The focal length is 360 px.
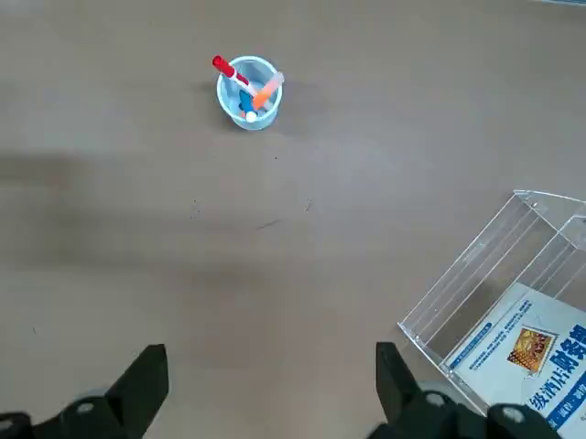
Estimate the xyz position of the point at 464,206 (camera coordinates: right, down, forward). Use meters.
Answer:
(0.298, -0.026, 0.617)

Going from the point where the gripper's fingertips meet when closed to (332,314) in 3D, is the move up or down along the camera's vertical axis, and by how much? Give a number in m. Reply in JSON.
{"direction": "down", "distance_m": 0.111}

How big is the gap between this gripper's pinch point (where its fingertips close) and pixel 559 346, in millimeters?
456

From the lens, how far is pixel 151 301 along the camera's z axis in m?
0.616

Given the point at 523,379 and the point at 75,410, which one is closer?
the point at 75,410

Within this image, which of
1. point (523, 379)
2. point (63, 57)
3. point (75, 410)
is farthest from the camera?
point (63, 57)

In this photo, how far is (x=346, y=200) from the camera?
0.611 meters

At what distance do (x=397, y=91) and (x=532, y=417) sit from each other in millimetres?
586

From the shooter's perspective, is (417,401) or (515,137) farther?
(515,137)

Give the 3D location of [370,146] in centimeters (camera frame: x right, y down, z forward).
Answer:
(13.0, -12.7, 60.3)

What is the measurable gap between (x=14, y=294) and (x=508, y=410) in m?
0.749

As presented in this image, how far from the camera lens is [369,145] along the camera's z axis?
60.3cm

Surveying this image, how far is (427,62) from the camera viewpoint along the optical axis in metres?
0.593

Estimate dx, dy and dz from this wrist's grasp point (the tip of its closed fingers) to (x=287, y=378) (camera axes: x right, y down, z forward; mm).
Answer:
(-4, 229, 482)

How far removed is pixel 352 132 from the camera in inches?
23.63

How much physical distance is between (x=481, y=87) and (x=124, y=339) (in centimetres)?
75.7

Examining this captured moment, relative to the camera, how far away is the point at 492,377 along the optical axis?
0.484 meters

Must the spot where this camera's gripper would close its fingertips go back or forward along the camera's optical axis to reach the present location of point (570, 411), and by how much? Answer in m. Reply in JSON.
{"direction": "forward", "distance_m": 0.241}

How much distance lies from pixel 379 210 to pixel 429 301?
187 millimetres

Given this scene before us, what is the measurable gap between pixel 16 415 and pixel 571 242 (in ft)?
2.551

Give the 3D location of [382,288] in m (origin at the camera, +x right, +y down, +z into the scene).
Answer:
(0.156, 0.120, 0.627)

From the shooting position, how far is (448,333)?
63.4cm

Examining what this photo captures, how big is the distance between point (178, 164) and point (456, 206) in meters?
0.484

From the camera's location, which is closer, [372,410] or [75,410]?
[75,410]

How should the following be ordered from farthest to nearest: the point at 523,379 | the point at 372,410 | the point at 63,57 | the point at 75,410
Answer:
the point at 372,410 > the point at 63,57 > the point at 523,379 > the point at 75,410

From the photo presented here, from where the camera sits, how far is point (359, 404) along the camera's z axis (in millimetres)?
647

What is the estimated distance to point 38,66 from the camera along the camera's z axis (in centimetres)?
57.5
